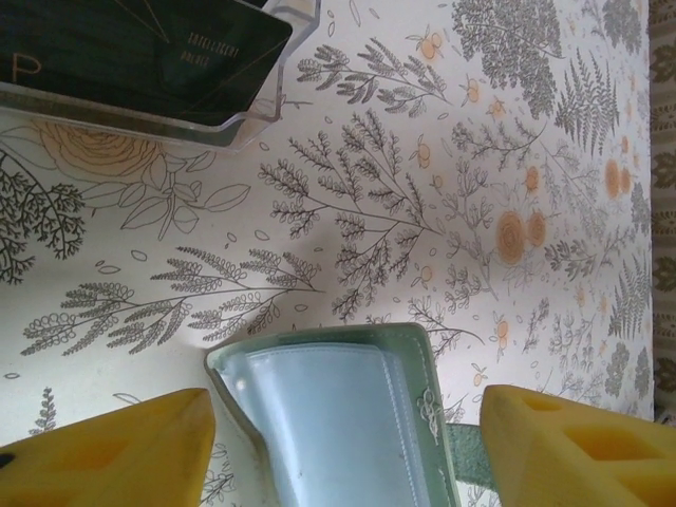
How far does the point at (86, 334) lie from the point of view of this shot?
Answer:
roughly 131 mm
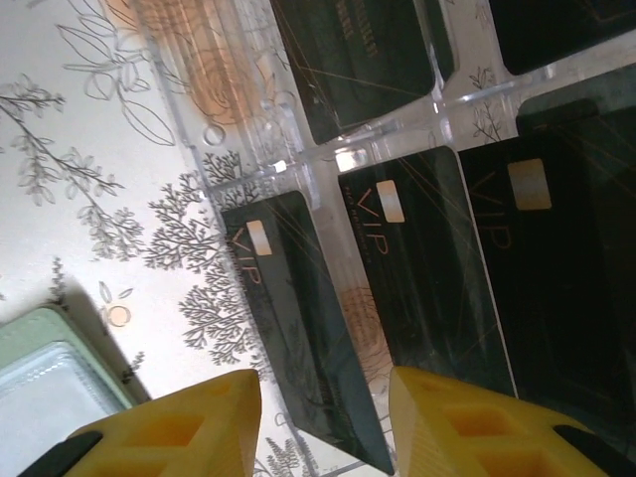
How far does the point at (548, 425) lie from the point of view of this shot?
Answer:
roughly 63 mm
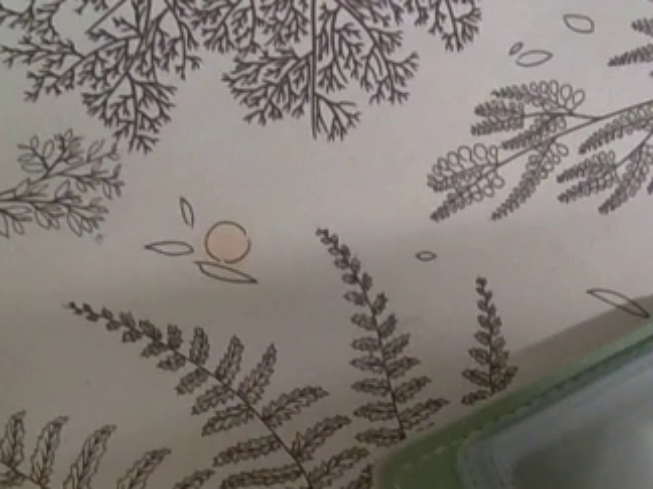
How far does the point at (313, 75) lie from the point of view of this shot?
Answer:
roughly 139 mm
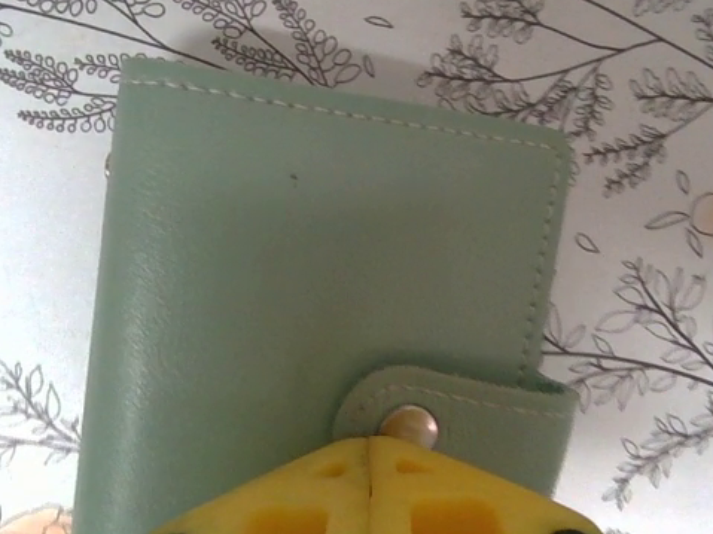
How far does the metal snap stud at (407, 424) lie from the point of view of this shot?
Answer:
roughly 97 mm
